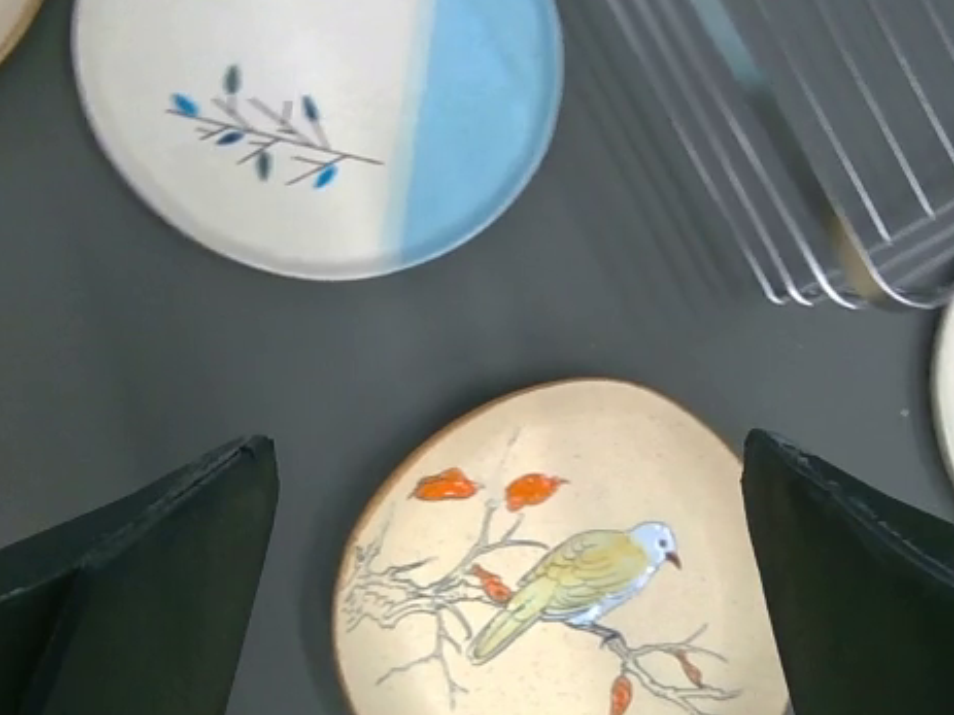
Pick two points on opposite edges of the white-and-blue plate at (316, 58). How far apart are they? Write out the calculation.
Physical span ≈ 21.1 cm
Edge pixels: (73, 67), (563, 67)
Span in pixels = 563 − 73 = 490 px
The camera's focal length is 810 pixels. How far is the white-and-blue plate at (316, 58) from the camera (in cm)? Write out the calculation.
Depth = focal length × physical span / span in pixels = 810 × 21.1 / 490 = 34.9 cm
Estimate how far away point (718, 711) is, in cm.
35.5
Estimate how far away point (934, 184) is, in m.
0.422
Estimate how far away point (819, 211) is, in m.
0.294
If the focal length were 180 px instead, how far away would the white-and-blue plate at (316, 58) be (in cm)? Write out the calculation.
Depth = focal length × physical span / span in pixels = 180 × 21.1 / 490 = 7.8 cm
